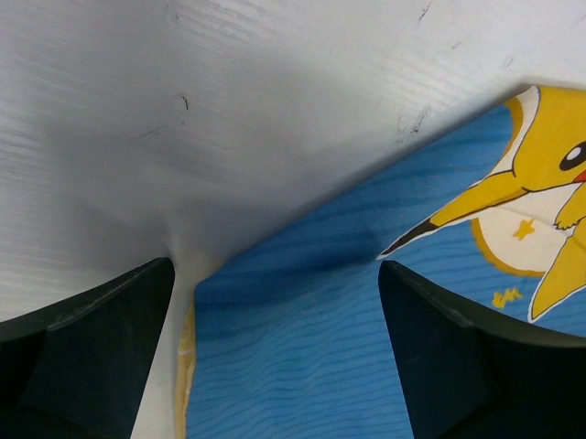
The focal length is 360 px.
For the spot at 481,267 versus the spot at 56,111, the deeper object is the spot at 481,267.
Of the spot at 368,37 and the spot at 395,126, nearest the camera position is the spot at 368,37.
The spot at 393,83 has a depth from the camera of 13.8 cm.
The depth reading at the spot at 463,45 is 13.8 cm.
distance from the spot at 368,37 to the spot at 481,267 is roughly 16.6 cm
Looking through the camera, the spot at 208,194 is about 13.7 cm away.
